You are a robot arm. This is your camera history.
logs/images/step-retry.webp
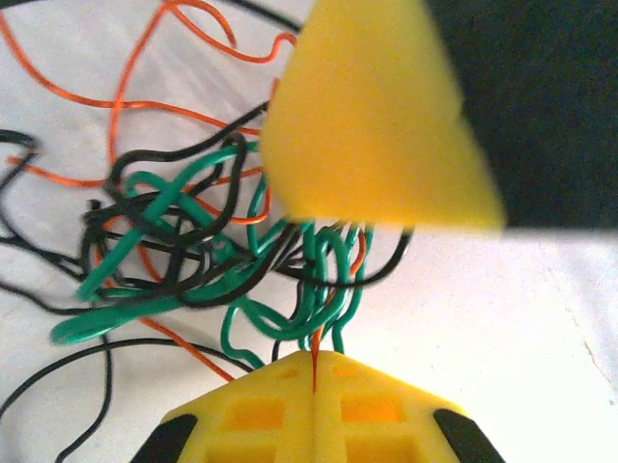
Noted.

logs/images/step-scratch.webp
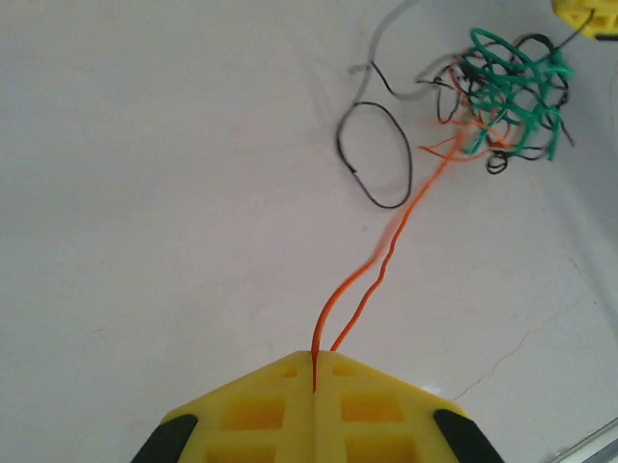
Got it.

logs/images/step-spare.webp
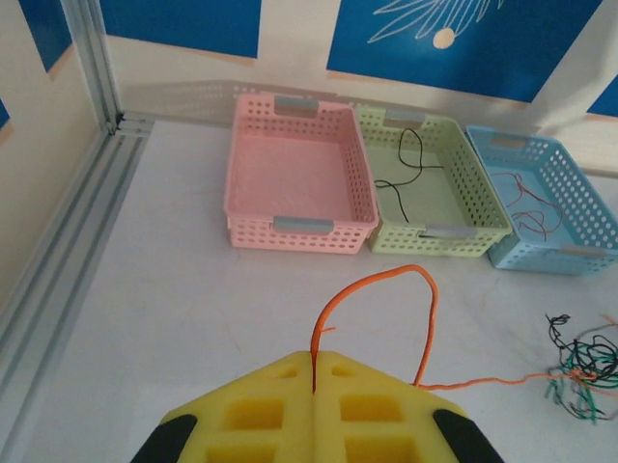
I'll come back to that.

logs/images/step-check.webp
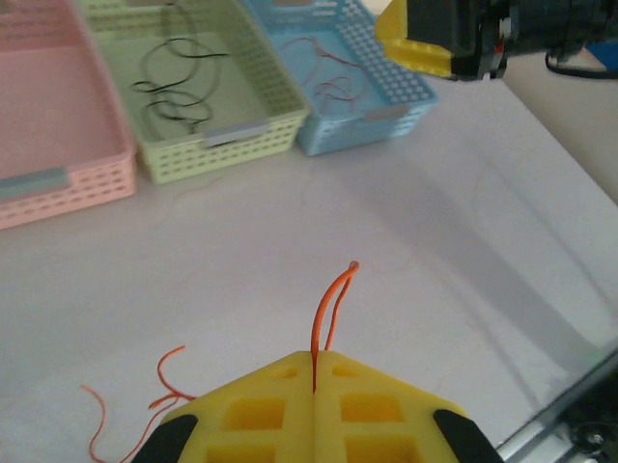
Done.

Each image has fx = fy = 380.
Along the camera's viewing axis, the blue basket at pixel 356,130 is 53 centimeters out.
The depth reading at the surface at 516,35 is 25 centimeters.
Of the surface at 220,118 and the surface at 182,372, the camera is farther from the surface at 220,118.
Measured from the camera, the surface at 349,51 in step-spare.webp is 66 centimeters away.
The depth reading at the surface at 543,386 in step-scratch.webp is 28 centimeters.
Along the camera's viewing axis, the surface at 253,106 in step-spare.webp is 68 centimeters out.
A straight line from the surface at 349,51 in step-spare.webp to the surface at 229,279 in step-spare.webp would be 44 centimeters long.
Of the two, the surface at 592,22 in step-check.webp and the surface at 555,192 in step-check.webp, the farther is the surface at 555,192 in step-check.webp.
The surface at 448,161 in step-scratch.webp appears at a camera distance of 30 centimeters.
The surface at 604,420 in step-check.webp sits 44 centimeters from the camera.
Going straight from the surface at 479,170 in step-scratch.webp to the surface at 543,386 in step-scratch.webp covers 17 centimeters.
